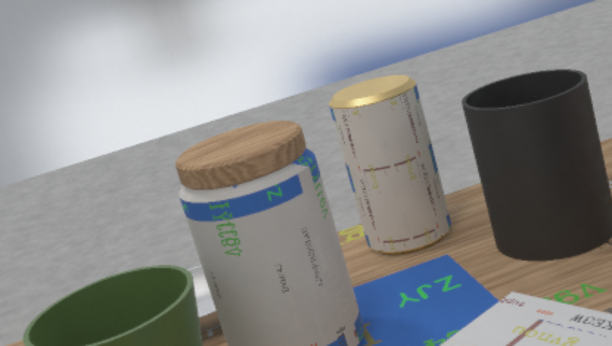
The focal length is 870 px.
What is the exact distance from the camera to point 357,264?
25.62 inches

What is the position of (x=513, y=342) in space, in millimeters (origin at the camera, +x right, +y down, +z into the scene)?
(98, 80, 416)

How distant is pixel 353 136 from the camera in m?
0.620

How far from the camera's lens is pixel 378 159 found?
61.8cm

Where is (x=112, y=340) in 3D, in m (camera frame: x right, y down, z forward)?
(-0.092, 0.080, 0.424)

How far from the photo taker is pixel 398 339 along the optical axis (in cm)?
52.9

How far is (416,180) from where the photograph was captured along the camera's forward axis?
2.051 feet

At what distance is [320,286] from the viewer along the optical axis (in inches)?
19.68

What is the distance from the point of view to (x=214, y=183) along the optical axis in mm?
478

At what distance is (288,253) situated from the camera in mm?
487

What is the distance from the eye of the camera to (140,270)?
0.506 m
